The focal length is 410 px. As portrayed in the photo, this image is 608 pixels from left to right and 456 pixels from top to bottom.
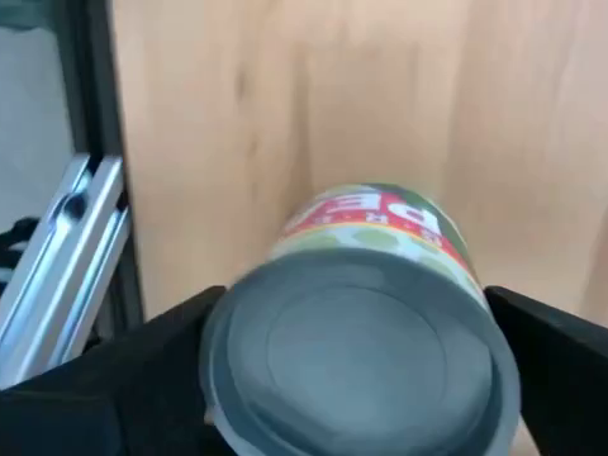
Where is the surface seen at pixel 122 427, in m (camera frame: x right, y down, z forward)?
(-0.027, 0.030, 0.063)

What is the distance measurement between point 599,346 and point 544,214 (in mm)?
50

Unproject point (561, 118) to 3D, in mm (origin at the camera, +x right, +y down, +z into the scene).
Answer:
(66, -28, 101)

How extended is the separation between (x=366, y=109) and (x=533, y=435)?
87mm

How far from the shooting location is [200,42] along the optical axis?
116mm

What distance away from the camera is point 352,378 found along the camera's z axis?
0.081 metres

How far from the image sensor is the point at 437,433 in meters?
0.081

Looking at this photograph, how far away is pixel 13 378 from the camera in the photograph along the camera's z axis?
11.2cm

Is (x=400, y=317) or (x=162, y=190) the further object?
(x=162, y=190)

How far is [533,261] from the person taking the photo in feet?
0.376

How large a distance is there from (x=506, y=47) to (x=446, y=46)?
14 millimetres

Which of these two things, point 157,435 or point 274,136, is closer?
point 157,435

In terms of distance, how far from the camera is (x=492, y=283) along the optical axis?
0.393ft

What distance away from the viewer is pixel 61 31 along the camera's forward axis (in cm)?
12.4

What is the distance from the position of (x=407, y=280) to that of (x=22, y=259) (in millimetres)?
119

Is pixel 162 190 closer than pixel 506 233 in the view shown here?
No

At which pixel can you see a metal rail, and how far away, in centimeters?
(60, 279), 12.5 centimeters

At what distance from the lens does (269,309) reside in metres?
0.080
